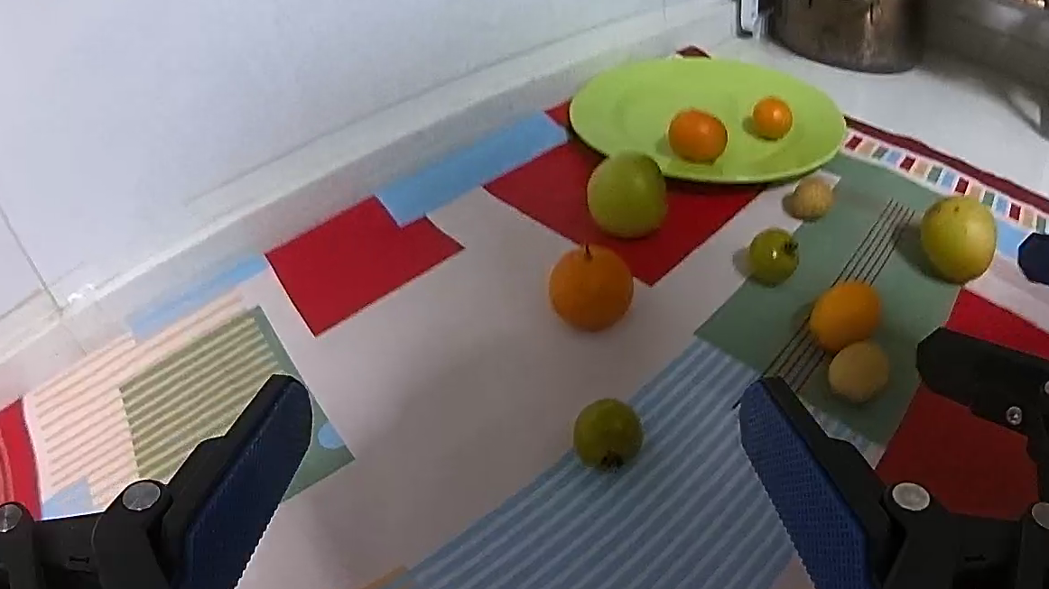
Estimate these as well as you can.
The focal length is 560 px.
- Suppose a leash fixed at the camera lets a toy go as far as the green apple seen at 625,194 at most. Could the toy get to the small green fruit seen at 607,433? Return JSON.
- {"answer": "yes"}
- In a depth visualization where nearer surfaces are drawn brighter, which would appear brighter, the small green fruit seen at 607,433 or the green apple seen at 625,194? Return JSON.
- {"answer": "the small green fruit"}
